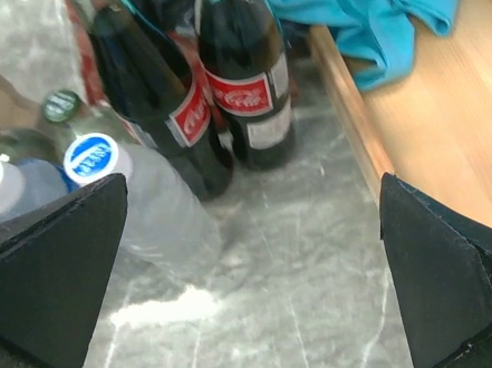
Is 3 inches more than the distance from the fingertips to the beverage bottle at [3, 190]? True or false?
False.
